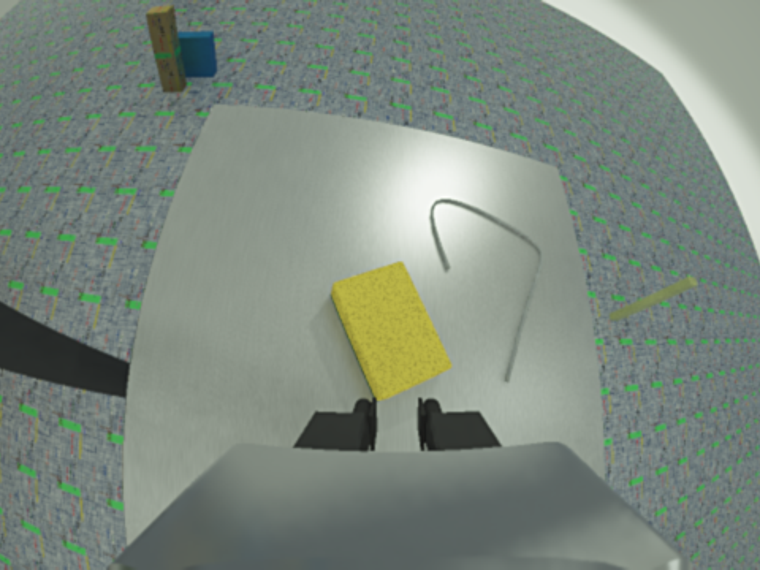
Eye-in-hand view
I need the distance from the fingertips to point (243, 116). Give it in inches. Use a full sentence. Measured at the fingertips, my distance to point (243, 116) is 16.7 inches.
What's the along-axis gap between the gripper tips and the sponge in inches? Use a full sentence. The forward offset of the sponge from the gripper's fingertips along the approach axis is 6.5 inches.
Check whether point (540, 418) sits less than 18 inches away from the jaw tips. yes
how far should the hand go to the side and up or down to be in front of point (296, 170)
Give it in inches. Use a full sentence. For the TCP to aim directly at point (296, 170), the required in-plane correction is 4.6 inches left and 7.5 inches up.
